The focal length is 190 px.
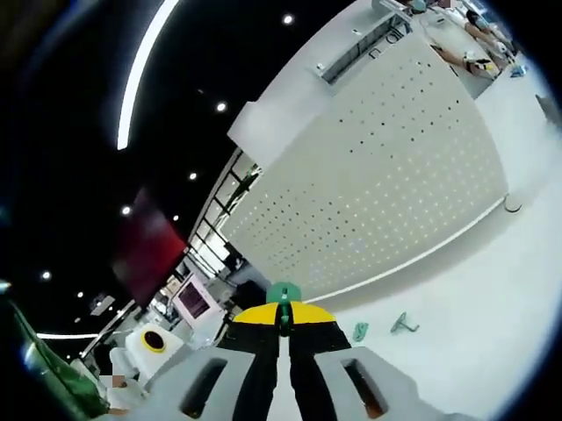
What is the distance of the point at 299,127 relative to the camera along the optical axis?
2.51 meters

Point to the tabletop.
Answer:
[491,306]

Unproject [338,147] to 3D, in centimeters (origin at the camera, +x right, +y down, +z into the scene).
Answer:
(9.7, -12.4, 30.5)

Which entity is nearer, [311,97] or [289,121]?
[311,97]

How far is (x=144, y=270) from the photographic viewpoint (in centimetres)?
67.4

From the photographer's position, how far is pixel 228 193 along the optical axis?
175.13 inches

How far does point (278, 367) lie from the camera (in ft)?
1.21

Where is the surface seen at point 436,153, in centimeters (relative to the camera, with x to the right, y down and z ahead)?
(26.4, -11.1, 22.5)

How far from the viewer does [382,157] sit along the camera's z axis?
0.28 meters

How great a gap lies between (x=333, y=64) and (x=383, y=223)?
2.12 metres

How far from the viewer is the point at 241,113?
2.68m

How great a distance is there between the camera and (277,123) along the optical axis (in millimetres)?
2575

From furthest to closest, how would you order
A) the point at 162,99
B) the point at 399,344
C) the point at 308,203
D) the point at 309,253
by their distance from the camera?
the point at 162,99 → the point at 309,253 → the point at 308,203 → the point at 399,344

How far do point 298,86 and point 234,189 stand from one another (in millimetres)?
2795

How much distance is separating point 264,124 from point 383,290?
9.320ft

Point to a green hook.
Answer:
(283,294)

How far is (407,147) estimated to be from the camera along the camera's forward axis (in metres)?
0.25

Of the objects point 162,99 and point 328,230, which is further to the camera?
point 162,99

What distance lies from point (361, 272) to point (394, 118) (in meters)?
0.35
